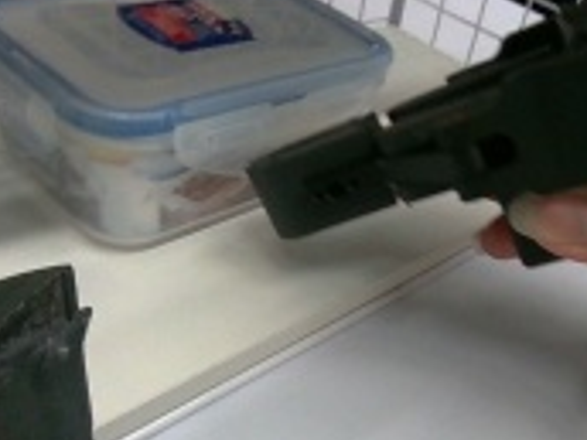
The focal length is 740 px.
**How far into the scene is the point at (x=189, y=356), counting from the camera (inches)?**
approximately 8.2 inches

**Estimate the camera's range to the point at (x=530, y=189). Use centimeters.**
approximately 17.0 centimeters

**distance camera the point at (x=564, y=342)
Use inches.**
approximately 10.0 inches

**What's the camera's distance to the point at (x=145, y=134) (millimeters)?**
approximately 209 millimeters

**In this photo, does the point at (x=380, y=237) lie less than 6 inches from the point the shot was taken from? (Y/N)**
N

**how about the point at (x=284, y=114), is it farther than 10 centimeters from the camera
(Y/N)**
Y

